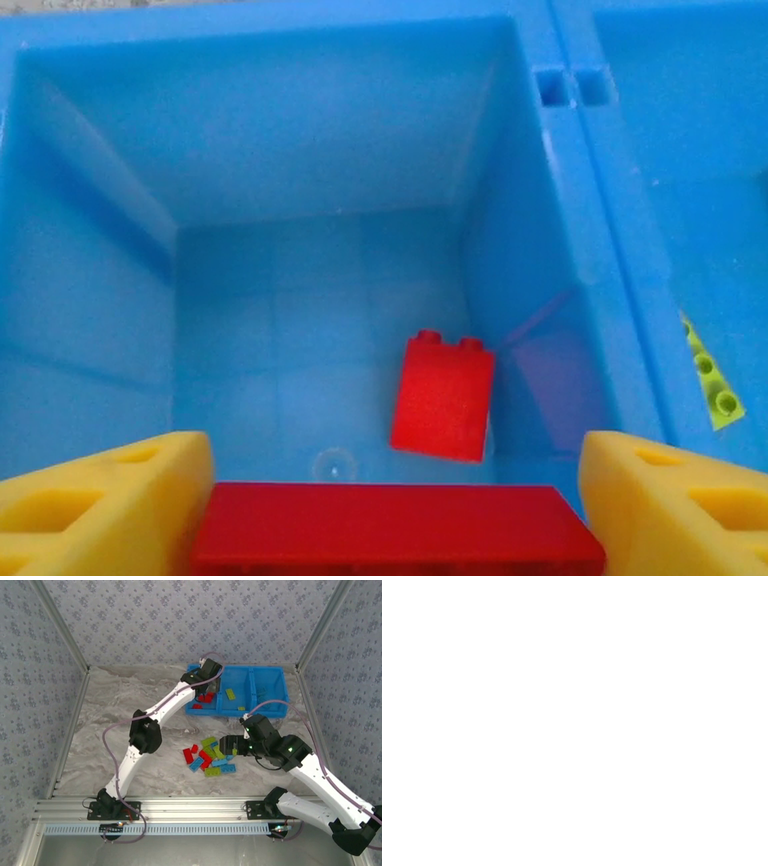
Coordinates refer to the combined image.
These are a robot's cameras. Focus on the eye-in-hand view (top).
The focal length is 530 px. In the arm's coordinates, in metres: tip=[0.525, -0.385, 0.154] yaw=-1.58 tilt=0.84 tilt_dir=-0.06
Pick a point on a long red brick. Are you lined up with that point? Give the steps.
Long red brick: at (395, 533)
Going straight down, the gripper lands at: (378, 472)
Error right in the picture ≈ -0.001 m
Error up in the picture ≈ -0.010 m
Picture right, in the arm's axes = (cos(yaw), sin(yaw)) = (cos(-1.58), sin(-1.58)) = (-0.009, -1.000)
Picture up, in the arm's axes = (-sin(yaw), cos(yaw)) = (1.000, -0.009)
Move = error right * picture right + error up * picture up = -0.001 * (-0.009, -1.000) + (-0.010) * (1.000, -0.009) = (-0.010, 0.001) m
Goal = tip + move = (0.525, -0.385) + (-0.010, 0.001) = (0.515, -0.384) m
Distance to move = sqrt((-0.010)^2 + 0.001^2) = 0.010 m
Lined up (within 0.02 m)? 0.010 < 0.02, so yes
